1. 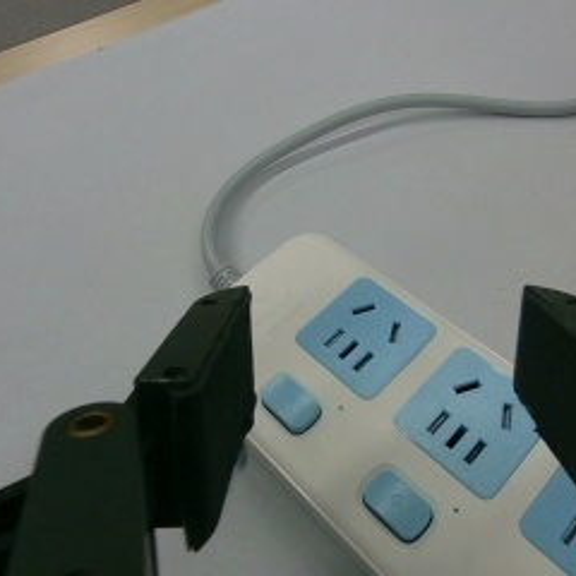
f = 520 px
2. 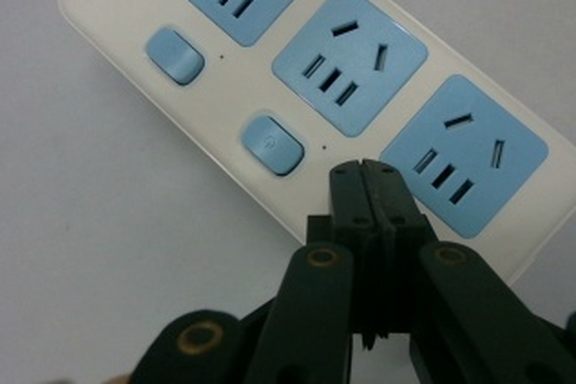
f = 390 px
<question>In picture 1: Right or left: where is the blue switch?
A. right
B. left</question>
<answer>A</answer>
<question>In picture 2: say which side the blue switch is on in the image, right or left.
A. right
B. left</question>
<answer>B</answer>
